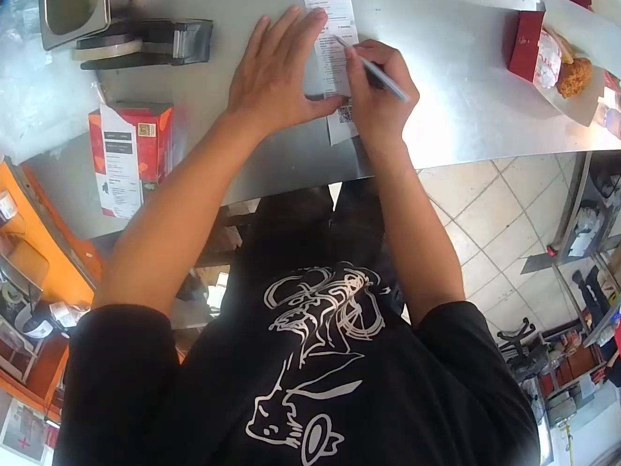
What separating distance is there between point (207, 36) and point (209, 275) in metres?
1.006

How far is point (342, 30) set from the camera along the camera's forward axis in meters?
0.289

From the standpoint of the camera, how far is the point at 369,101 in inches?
11.36

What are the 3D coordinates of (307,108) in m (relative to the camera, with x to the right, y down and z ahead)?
(-0.001, -0.151, 0.328)

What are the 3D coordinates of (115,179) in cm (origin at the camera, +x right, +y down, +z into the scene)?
(-26.8, -7.6, 33.0)

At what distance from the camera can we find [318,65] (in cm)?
31.9

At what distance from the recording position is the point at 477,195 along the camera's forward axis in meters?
1.387

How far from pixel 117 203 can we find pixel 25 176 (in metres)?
0.332

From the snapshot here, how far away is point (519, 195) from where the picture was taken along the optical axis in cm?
134.9

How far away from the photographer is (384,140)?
1.030 ft

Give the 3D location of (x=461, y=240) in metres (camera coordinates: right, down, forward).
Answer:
(0.910, 0.042, 1.568)

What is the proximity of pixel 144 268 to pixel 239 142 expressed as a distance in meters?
0.170

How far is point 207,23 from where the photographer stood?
26.2 centimetres

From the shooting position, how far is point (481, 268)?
1.705 metres

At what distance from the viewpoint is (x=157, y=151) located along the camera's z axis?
320 millimetres

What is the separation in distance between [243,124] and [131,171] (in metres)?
0.169

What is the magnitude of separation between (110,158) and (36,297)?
2.093ft
